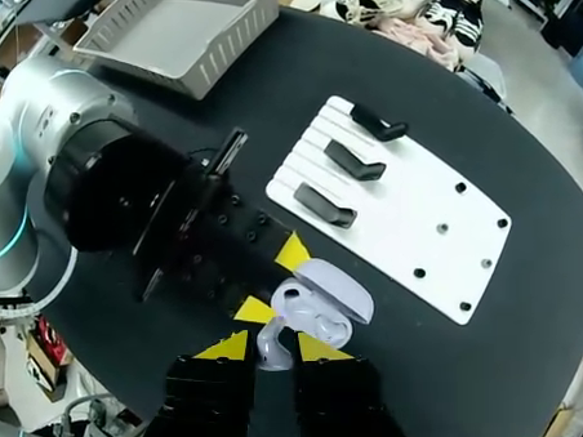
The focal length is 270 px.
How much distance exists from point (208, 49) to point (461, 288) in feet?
1.40

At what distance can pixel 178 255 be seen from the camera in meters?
0.16

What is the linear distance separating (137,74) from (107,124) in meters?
0.35

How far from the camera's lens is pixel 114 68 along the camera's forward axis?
38.8 cm

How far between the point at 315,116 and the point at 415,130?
0.14 m

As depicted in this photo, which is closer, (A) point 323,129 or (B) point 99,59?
(A) point 323,129

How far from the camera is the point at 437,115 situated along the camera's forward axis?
323 millimetres

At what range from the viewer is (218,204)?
0.16m

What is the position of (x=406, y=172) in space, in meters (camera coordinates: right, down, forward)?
(0.139, -0.056, 0.303)

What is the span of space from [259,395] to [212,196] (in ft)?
0.85

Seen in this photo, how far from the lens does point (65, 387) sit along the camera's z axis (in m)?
1.01

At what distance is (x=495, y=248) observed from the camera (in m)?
0.28

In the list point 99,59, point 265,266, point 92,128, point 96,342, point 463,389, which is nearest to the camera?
point 92,128

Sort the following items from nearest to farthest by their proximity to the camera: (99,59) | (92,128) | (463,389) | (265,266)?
(92,128), (265,266), (463,389), (99,59)

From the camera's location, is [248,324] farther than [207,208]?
Yes

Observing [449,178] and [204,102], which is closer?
[449,178]

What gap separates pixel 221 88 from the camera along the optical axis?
13.89 inches

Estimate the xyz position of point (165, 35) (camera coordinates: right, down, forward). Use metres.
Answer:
(-0.229, -0.352, 0.389)

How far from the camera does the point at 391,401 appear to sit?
0.872 feet

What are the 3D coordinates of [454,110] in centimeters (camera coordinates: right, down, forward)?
(23.9, -15.9, 32.2)

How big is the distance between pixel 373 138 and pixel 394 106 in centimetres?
6.9

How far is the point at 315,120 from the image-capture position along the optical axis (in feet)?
1.05

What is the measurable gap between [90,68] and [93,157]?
1.800 feet
